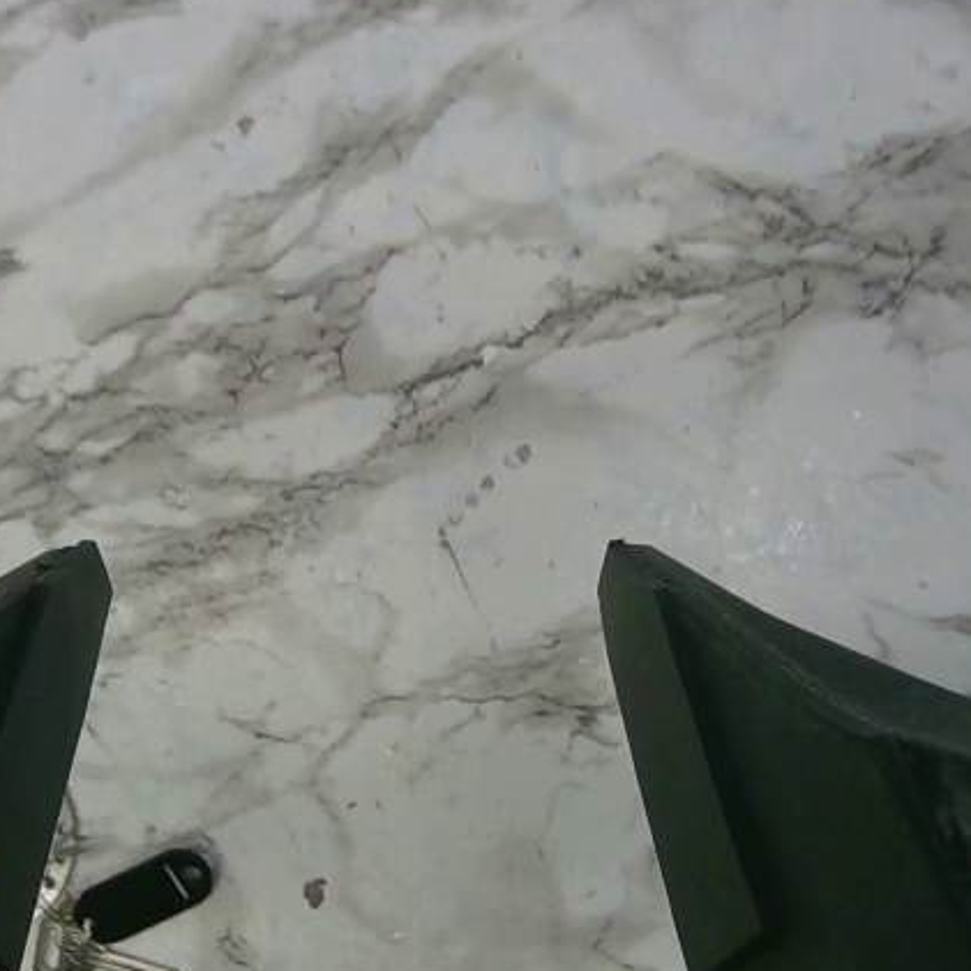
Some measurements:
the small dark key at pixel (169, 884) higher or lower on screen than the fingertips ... Lower.
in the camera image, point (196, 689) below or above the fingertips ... Below.
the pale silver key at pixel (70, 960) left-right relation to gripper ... Left.
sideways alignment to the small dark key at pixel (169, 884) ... Left: 0.065 m.
